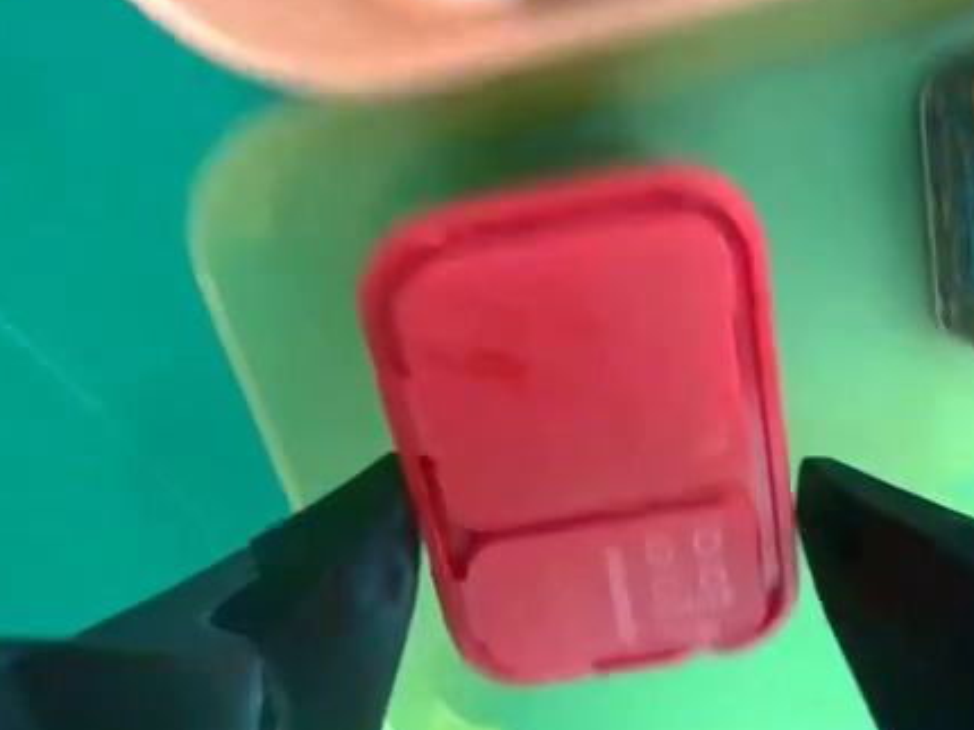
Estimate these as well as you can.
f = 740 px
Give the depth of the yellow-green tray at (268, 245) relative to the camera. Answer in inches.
6.5 inches
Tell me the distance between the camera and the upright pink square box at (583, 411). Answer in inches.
3.5 inches
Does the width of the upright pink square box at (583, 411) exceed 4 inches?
No
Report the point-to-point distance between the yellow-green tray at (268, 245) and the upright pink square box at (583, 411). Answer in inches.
4.2 inches
